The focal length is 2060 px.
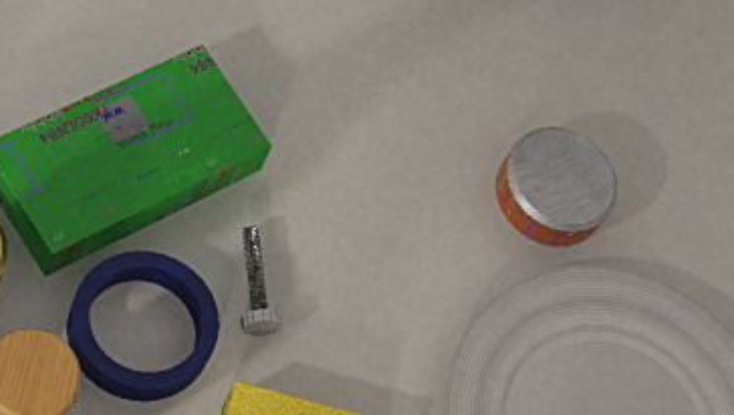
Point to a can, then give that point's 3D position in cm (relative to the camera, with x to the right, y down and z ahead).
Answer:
(555, 186), at (13.6, -1.5, 149.2)

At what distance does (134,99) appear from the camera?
56.16 inches

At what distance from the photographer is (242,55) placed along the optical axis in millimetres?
1511

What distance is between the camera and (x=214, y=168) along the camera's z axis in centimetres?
142.0

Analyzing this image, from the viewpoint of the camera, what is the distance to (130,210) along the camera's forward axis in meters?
1.39

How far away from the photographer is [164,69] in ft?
4.74

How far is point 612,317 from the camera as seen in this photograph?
1486 millimetres

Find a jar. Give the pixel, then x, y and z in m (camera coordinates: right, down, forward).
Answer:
(19, 407), at (-0.205, 0.118, 1.211)

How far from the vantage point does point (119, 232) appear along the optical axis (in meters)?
1.40
